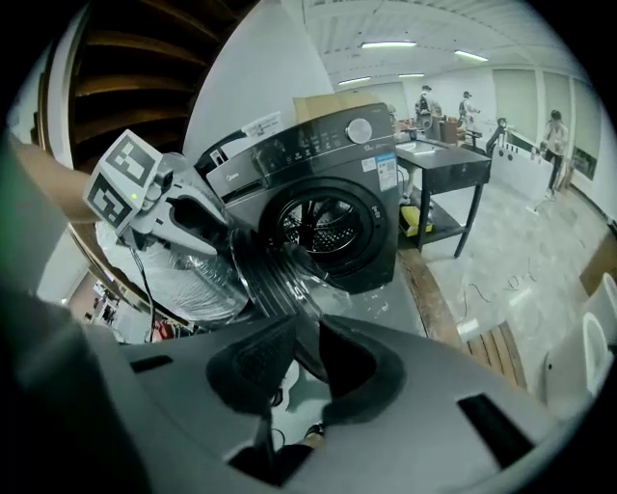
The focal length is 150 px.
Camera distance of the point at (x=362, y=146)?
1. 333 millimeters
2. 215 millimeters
1
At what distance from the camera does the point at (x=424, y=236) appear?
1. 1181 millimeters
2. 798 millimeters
2
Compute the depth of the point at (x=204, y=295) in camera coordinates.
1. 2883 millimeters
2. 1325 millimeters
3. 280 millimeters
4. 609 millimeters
4
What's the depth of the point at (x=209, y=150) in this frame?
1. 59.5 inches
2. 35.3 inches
2
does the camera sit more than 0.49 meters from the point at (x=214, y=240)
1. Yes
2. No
2
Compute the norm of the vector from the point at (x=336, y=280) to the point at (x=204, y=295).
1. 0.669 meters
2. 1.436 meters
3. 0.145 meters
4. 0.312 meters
1
